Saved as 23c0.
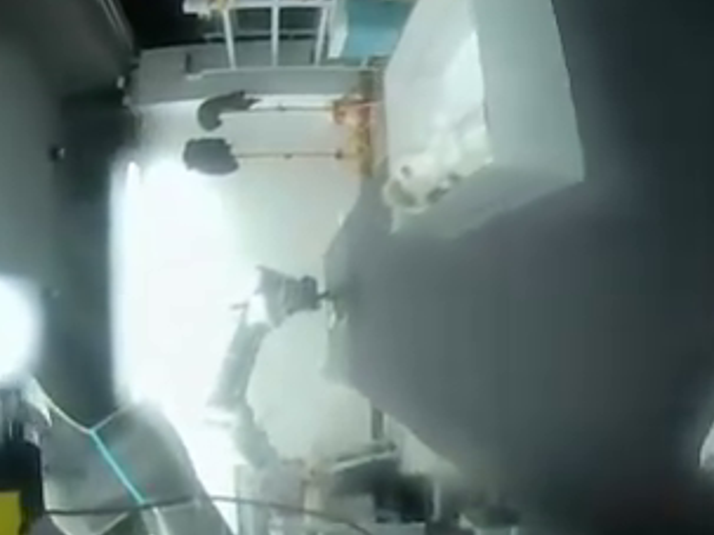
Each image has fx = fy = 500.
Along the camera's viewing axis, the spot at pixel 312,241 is 4.8 metres out.
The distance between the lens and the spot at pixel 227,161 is 4.7 metres.
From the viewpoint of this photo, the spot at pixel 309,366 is 4.6 metres away.
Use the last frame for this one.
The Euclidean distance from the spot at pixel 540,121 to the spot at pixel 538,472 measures 0.4 metres.
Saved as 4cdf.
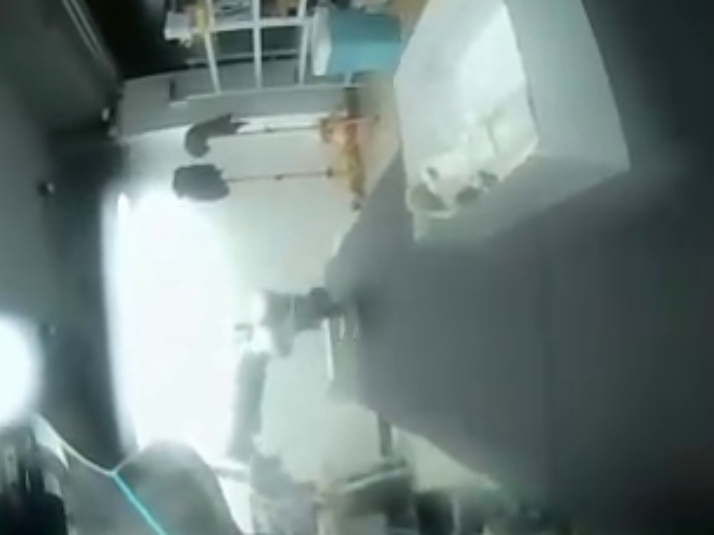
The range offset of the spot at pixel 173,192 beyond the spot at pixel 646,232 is 4.4 metres.
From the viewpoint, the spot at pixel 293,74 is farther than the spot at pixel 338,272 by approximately 2.8 metres.
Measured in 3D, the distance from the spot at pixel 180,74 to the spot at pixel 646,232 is 5.5 metres.
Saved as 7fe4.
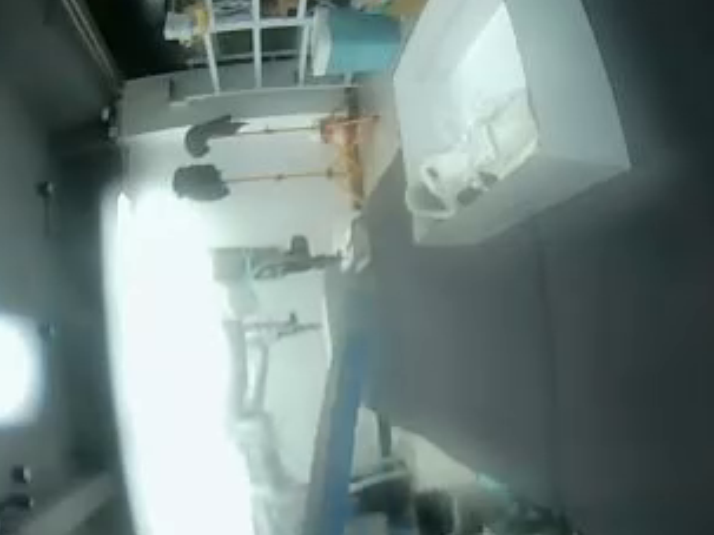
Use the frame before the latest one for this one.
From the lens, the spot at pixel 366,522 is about 4.0 metres away.
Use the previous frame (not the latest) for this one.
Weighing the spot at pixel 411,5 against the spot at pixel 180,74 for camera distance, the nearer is the spot at pixel 411,5.
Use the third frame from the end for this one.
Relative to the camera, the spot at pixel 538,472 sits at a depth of 0.5 metres.
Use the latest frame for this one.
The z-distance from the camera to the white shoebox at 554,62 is 0.4 metres.
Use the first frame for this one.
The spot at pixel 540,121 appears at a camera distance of 0.4 metres.
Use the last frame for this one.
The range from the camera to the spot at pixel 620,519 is 0.4 metres.
